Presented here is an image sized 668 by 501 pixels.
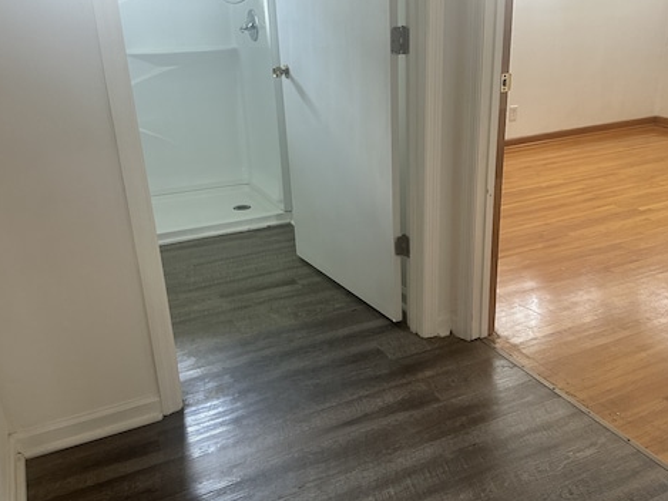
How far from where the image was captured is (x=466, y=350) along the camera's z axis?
92.0 inches

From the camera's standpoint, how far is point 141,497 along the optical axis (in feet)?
5.60

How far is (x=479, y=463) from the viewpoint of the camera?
1.76 meters

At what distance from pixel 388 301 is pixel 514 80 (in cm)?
345

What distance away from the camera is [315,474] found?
5.74 feet

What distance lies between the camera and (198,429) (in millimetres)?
1971

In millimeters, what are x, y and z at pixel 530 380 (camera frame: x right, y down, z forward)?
(653, 433, 2128)

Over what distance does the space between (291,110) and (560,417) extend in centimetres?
175

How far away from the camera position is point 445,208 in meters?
2.28

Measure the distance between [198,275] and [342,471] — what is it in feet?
5.18

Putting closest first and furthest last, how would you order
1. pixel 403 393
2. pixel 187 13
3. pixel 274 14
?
pixel 403 393 → pixel 274 14 → pixel 187 13

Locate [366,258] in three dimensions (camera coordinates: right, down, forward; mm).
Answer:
(133, 32, 2614)

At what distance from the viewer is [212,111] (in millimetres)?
4423

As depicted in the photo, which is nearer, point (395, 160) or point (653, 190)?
point (395, 160)

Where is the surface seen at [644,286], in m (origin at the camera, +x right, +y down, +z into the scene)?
(1.34, 0.16, 2.76)

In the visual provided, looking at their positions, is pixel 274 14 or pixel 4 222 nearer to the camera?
pixel 4 222

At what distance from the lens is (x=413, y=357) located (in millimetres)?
2304

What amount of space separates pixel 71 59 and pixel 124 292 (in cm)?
64

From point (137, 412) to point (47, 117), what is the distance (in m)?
0.90

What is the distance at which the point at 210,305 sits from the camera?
279 centimetres

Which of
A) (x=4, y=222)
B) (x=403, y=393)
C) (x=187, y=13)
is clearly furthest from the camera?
(x=187, y=13)

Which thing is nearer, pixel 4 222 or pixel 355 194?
pixel 4 222

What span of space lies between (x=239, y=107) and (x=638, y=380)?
126 inches
